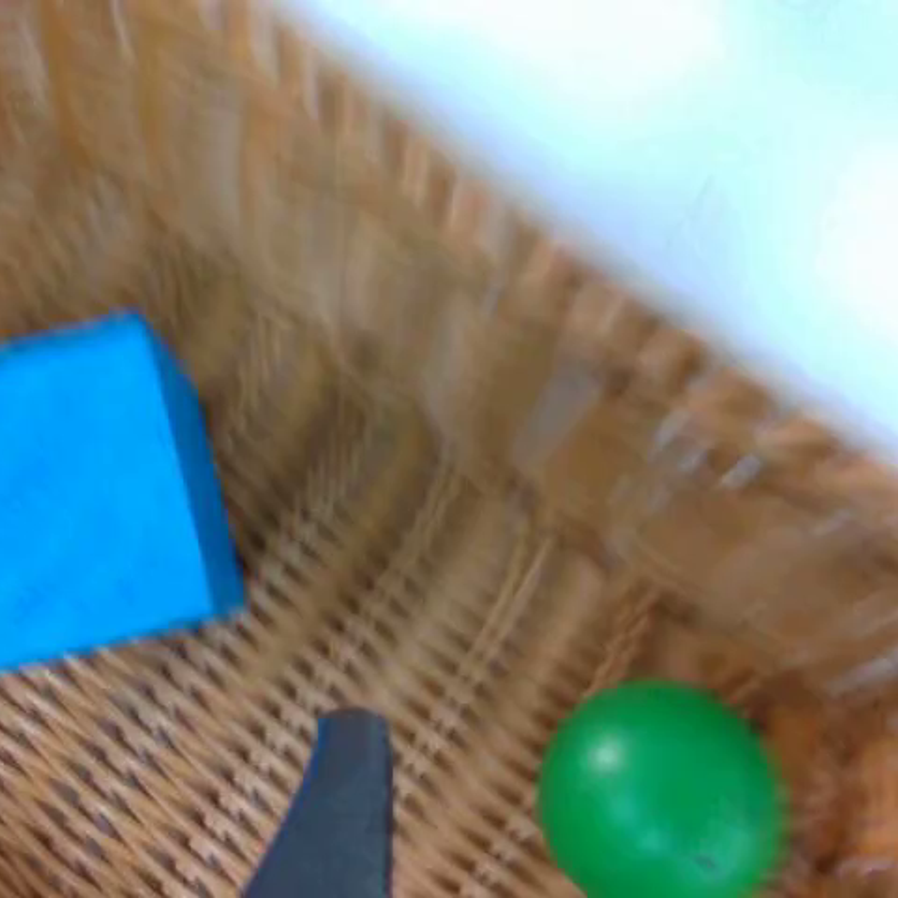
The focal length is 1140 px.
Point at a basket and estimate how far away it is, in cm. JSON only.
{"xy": [511, 500], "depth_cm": 23.3}
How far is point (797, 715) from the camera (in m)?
0.230
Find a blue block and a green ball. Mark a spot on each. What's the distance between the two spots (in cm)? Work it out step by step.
Blue block: pixel (49, 485), depth ~ 18.3 cm
Green ball: pixel (661, 790), depth ~ 20.4 cm
Difference across the image ~ 11.7 cm
Depth difference = 20.4 - 18.3 = 2.1 cm
Straight-line distance = sqrt(difference across the image**2 + depth difference**2) = sqrt(11.7**2 + 2.1**2) = 11.9 cm
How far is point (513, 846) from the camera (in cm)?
23.1
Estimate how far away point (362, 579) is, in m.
0.235
